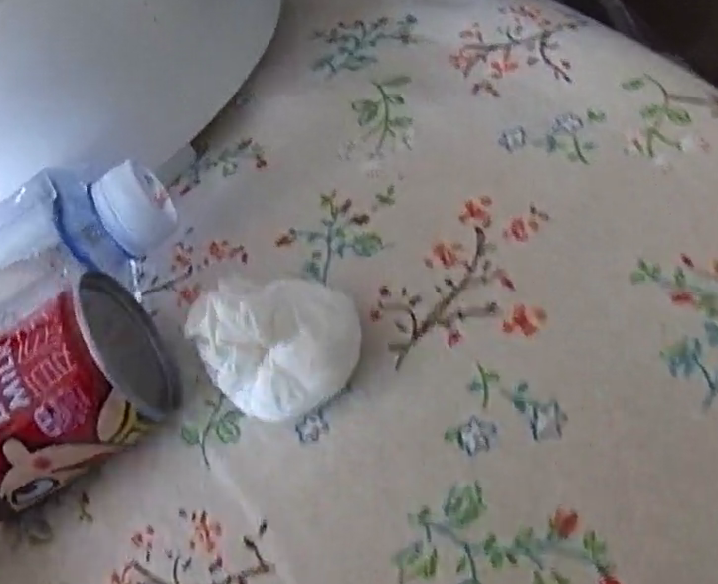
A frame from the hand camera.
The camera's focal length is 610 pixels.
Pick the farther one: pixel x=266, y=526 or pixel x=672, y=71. Pixel x=672, y=71.
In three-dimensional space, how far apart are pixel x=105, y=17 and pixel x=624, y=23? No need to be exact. 12 inches.
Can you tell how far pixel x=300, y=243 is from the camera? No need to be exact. 10 inches.
